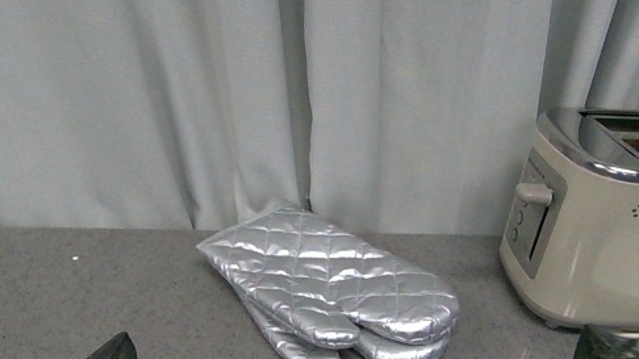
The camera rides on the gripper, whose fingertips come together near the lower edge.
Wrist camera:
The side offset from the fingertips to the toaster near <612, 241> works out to 26.6cm to the right.
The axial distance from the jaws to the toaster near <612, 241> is 32.4cm.
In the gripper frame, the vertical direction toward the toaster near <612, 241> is down.
